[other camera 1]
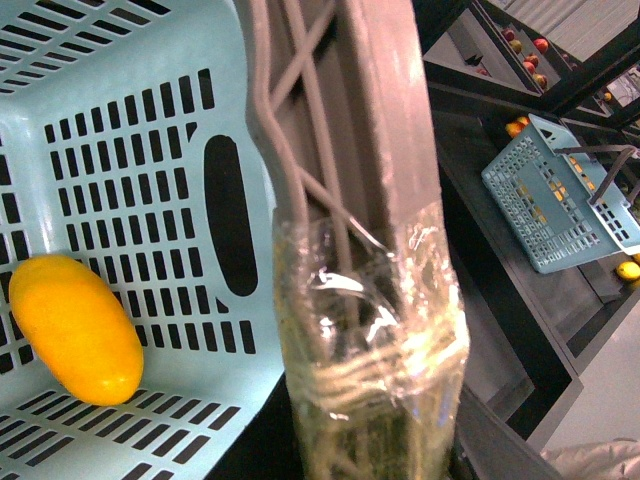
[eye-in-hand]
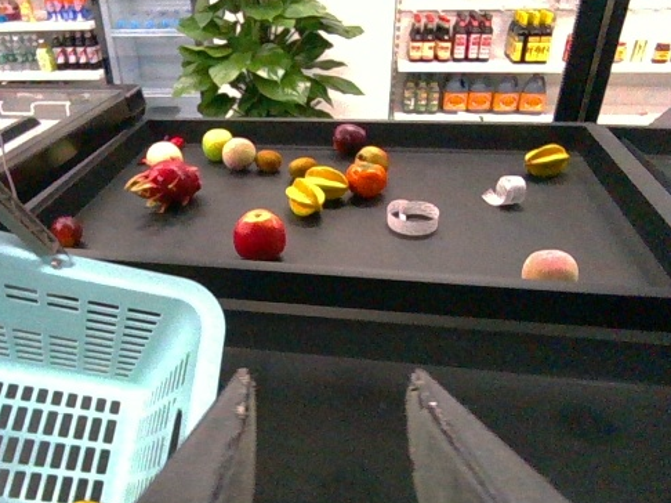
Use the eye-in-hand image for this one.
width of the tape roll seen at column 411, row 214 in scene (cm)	9.8
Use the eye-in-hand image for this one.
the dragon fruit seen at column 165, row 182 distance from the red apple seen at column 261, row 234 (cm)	29.2
